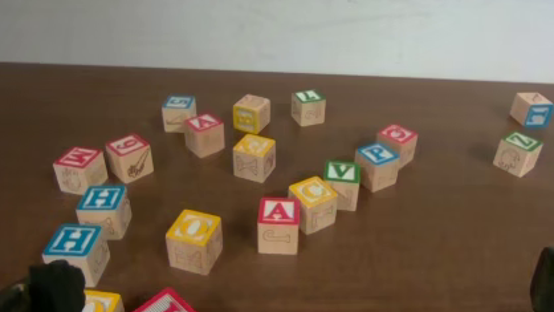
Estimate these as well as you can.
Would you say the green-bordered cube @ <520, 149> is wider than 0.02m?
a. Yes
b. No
a.
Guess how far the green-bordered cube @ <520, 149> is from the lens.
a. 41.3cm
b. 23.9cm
a.
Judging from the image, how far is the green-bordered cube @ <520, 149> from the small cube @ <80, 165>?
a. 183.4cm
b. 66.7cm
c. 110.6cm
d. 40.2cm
d.
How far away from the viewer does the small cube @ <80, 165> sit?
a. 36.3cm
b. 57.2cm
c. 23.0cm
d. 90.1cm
a.
